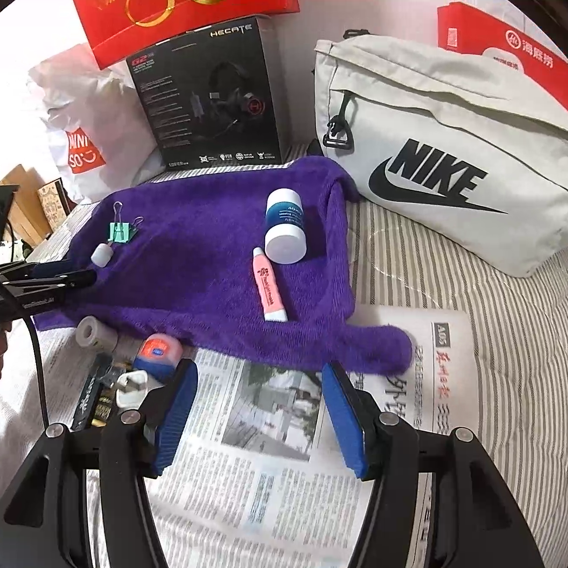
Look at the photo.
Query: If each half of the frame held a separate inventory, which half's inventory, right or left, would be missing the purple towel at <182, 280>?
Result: right
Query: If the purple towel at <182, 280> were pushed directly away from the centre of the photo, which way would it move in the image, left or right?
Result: left
